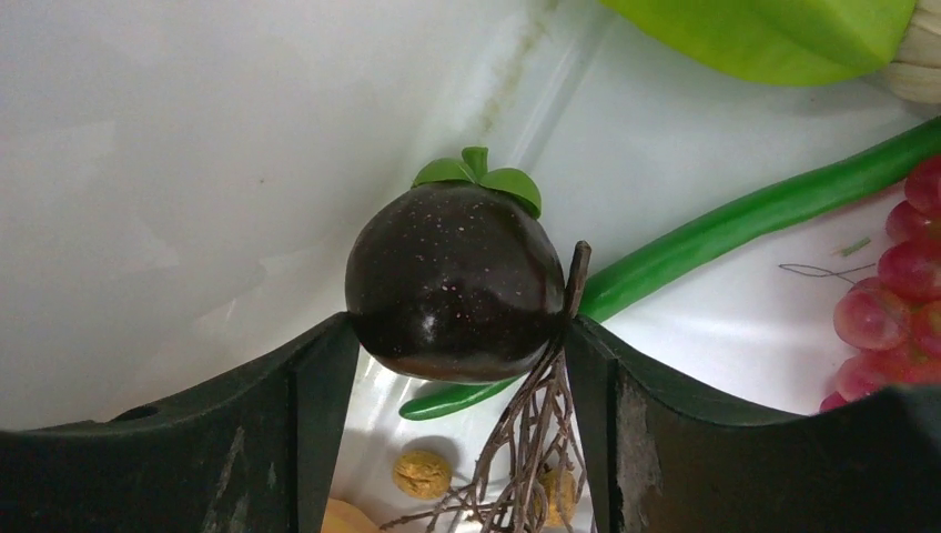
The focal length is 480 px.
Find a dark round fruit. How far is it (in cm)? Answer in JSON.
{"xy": [455, 280], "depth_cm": 12.6}
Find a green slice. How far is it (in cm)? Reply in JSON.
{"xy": [772, 41], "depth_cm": 11.9}
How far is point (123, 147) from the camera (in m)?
0.190
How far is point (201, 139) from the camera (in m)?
0.185
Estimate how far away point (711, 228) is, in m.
0.156
